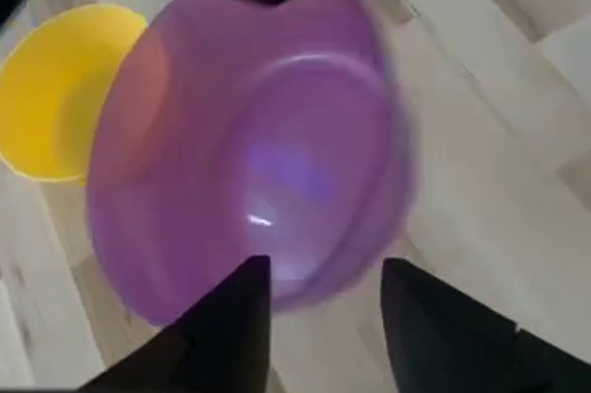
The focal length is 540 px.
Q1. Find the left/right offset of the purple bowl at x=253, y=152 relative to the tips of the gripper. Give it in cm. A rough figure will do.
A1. 2 cm left.

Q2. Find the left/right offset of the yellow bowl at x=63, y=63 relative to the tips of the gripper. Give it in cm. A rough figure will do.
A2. 16 cm left.

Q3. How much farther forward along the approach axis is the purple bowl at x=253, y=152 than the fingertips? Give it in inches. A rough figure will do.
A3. I'd say 4 in.

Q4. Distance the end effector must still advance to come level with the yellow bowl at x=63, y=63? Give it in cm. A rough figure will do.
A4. 27 cm more.

